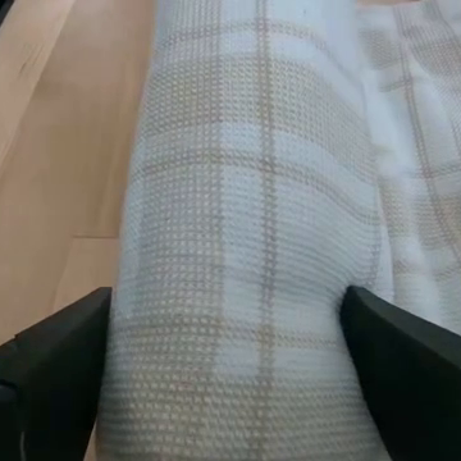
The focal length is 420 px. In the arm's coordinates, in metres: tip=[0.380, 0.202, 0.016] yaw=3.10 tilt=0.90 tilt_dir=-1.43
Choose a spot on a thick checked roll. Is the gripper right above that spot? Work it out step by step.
Thick checked roll: at (251, 231)
Where the gripper would land: (233, 302)
Offset right in the image ≈ 0.008 m
Offset up in the image ≈ 0.008 m
Image right, in the arm's axes = (cos(yaw), sin(yaw)) = (cos(3.10), sin(3.10)) = (-0.999, 0.042)
Image up, in the arm's axes = (-sin(yaw), cos(yaw)) = (-0.042, -0.999)
Move = offset right × image right + offset up × image up = 0.008 × (-0.999, 0.042) + 0.008 × (-0.042, -0.999) = (-0.008, -0.008) m
Target = tip + move = (0.380, 0.202) + (-0.008, -0.008) = (0.372, 0.194) m
Length of the move = √((-0.008)² + (-0.008)²) = 0.011 m
Lined up (within 0.02 m)? 0.011 < 0.02, so yes
